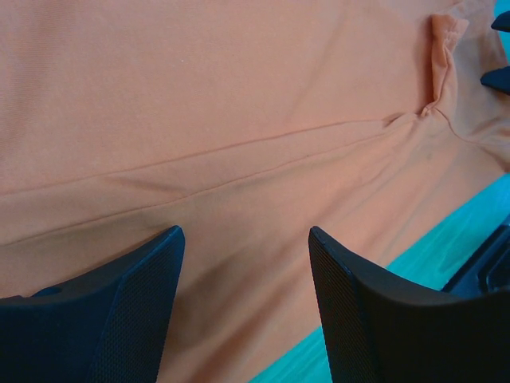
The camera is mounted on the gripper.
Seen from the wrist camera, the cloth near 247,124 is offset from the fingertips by 1 mm to the right.
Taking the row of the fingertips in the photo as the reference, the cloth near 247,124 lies above it.
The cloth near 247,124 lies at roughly 177 mm from the camera.
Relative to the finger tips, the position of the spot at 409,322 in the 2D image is lower.
